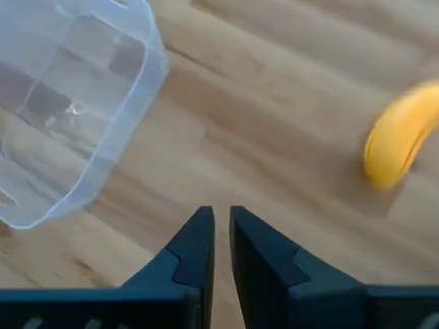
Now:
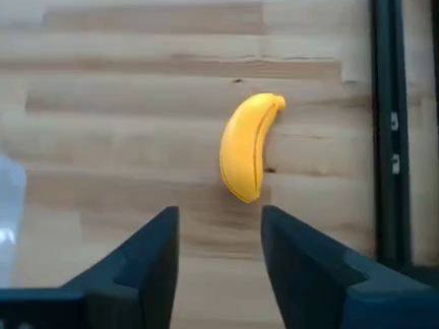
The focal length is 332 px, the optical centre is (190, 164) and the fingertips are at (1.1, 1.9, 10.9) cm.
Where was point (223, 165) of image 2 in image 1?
[373, 140]
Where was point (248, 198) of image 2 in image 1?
[384, 183]
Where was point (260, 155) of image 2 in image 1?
[417, 149]
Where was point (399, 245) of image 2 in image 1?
out of view
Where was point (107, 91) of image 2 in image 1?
[280, 16]
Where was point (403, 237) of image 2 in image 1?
out of view
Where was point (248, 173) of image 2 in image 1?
[399, 159]
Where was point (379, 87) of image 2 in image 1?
out of view
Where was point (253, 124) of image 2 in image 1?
[426, 116]
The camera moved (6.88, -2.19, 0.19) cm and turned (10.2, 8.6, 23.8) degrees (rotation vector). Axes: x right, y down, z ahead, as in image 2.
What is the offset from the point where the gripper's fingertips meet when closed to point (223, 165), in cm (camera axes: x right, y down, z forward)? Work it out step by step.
Match in image 1: (373, 140)
Lens distortion: small
Without the rotation = (373, 140) rotated by (-10.2, -8.6, -23.8) degrees = (300, 141)
Shift in x = 300 - 223 = 77 px
Pixels from centre = 300 - 190 = 110 px
Depth = (focal length * move right - pixels from centre * move ahead) / shift = (332 * 6.88 - 110 * 0.19) / 77 = (2284.16 - 20.9) / 77 = 2263.26 / 77 = 29.4 cm
Right of the camera = (x - centre x) * depth / focal length = (223 - 190) * 29.4 / 332 = 2.9 cm
Down from the camera = (y - centre y) * depth / focal length = (165 - 164) * 29.4 / 332 = 0.1 cm
From the fingertips = (right, down, depth) - fingertips = (2.9, 0.1, 29.4) - (1.1, 1.9, 10.9) = (1.8, -1.8, 18.5) cm
Would the fingertips close on that exact spot? no
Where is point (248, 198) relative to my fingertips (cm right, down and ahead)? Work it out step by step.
Match in image 1: (384, 183)
Lens distortion: small
Without the rotation = (384, 183) rotated by (-10.2, -8.6, -23.8) degrees = (328, 173)
Shift in x = 328 - 248 = 80 px
Pixels from centre = 328 - 190 = 138 px
Depth = (focal length * move right - pixels from centre * move ahead) / shift = (332 * 6.88 - 138 * 0.19) / 80 = (2284.16 - 26.22) / 80 = 2257.94 / 80 = 28.2 cm
Right of the camera = (x - centre x) * depth / focal length = (248 - 190) * 28.2 / 332 = 4.9 cm
Down from the camera = (y - centre y) * depth / focal length = (198 - 164) * 28.2 / 332 = 2.9 cm
From the fingertips = (right, down, depth) - fingertips = (4.9, 2.9, 28.2) - (1.1, 1.9, 10.9) = (3.8, 1.0, 17.3) cm
Would the fingertips close on that exact spot? no
